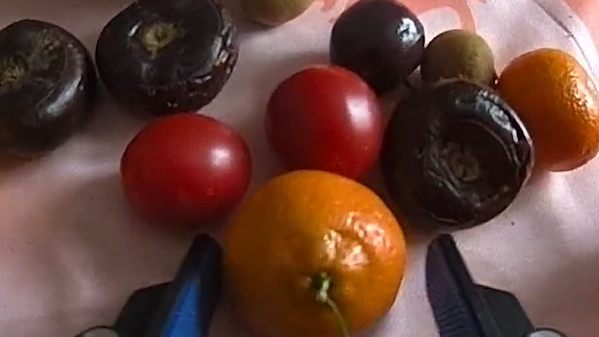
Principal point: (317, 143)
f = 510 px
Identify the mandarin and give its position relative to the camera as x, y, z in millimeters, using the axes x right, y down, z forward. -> (-1, 28, 95)
